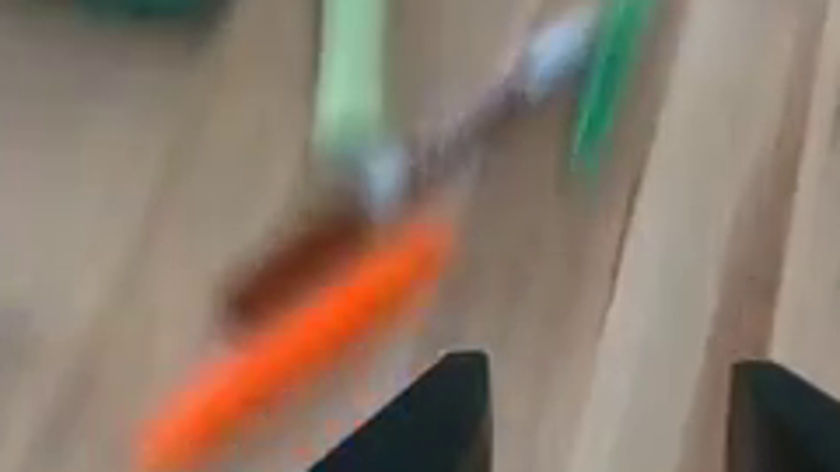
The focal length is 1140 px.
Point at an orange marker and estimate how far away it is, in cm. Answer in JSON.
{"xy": [348, 312], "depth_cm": 27.2}
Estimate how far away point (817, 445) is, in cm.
8.6
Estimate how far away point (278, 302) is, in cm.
27.2
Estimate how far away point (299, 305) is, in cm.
27.3
